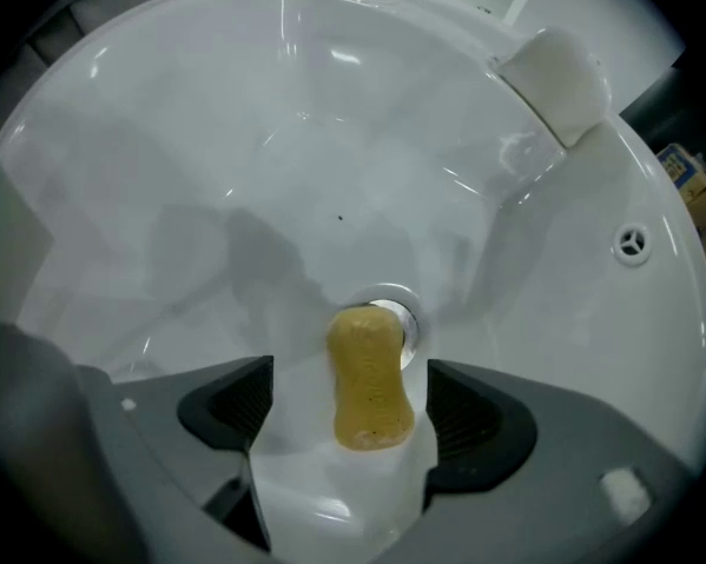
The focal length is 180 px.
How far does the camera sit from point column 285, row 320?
145 mm
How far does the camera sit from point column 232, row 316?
144 mm
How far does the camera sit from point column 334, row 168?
133 mm
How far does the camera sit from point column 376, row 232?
139 mm
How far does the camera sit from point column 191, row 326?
144 mm
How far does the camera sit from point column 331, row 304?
144 mm
